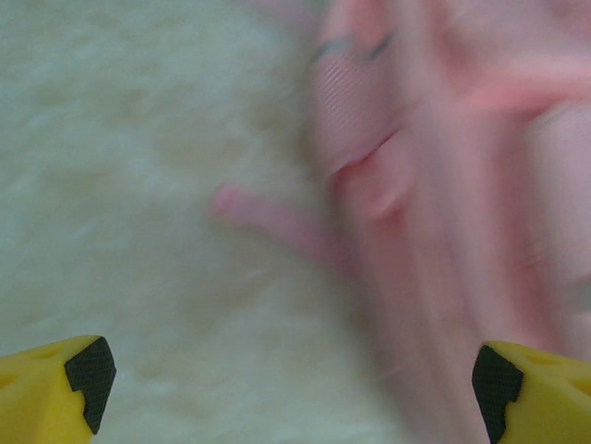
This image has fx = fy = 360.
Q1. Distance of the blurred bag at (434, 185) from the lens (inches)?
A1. 6.3 in.

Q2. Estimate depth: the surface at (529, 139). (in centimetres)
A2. 16.1 cm.

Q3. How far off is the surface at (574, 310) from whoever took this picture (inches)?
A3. 5.3 in.

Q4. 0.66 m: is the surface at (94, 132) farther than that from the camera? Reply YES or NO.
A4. NO.

